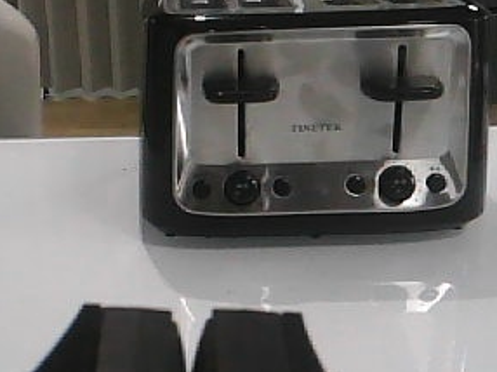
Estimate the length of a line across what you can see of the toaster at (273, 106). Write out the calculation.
True size ≈ 24.9 cm
Opposite edges: (143, 108), (485, 103)
Size in pixels = sqrt((485 - 143)^2 + (108 - 103)^2) = 342 px
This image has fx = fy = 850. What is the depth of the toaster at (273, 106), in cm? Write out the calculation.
Distance from the camera = focal length * true size / size in pixels = 850 * 24.9 / 342 = 61.9 cm
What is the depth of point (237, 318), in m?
0.110
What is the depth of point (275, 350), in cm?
10.4
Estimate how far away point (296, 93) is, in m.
0.616
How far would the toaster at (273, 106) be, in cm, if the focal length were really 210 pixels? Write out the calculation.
Distance from the camera = focal length * true size / size in pixels = 210 * 24.9 / 342 = 15.3 cm
